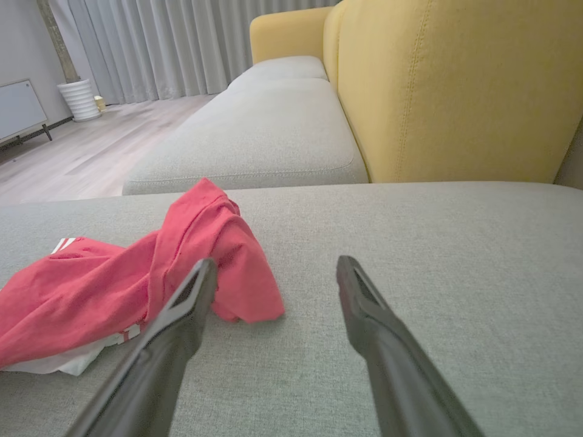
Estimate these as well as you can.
The image puts the spot at pixel (337,355) at a depth of 213 millimetres.
Comparing the spot at pixel (418,74) with the spot at pixel (201,409), the nearer to the camera is the spot at pixel (201,409).
The estimated depth of the spot at pixel (115,215) from the camera is 425 millimetres.
From the camera's viewpoint, the closer of the spot at pixel (422,108) and the spot at pixel (116,172) is the spot at pixel (422,108).
The distance from the camera to the spot at pixel (14,224) comes out to 437 millimetres.
